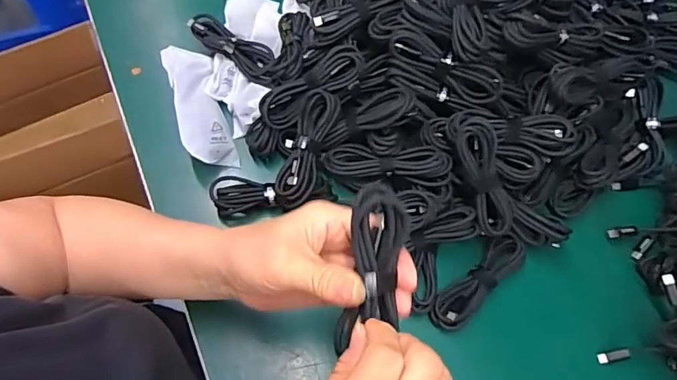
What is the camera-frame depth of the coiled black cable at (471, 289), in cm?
43.6
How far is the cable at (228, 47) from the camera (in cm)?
51.6
